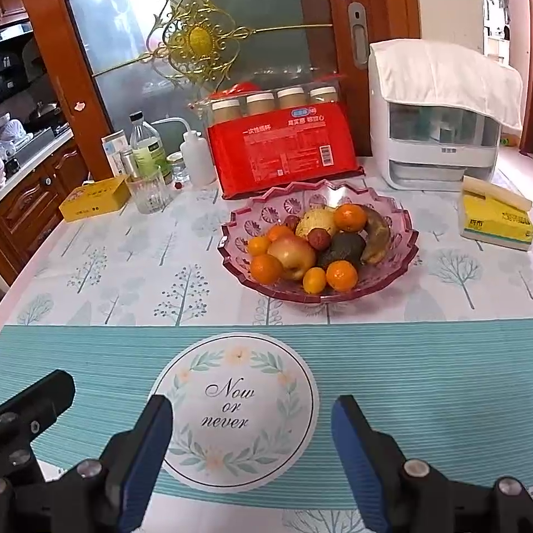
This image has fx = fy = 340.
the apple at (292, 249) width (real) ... 5 cm.
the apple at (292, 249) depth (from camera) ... 44 cm.
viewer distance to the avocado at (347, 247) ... 44 cm.
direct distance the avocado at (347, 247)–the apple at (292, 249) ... 8 cm.
